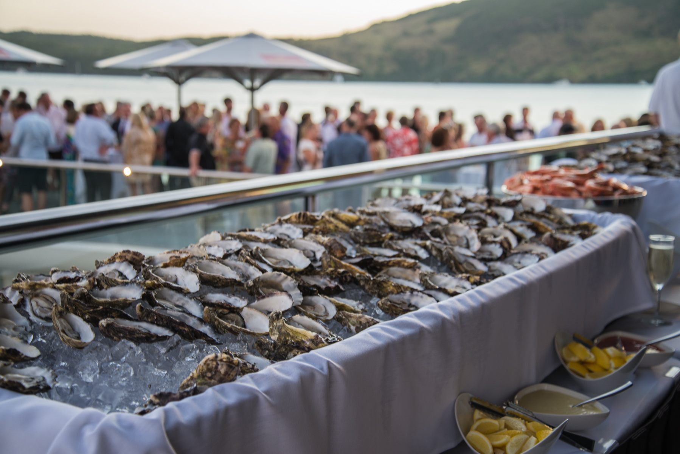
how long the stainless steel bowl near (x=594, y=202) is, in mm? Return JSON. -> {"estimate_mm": 418}
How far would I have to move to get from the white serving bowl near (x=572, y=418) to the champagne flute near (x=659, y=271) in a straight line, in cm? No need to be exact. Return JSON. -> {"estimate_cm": 62}
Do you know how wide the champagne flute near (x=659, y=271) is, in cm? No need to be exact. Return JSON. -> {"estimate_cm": 6}
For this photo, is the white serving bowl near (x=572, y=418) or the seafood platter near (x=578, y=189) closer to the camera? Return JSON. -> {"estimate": "white serving bowl"}
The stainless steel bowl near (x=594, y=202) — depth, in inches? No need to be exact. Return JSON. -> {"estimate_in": 94}
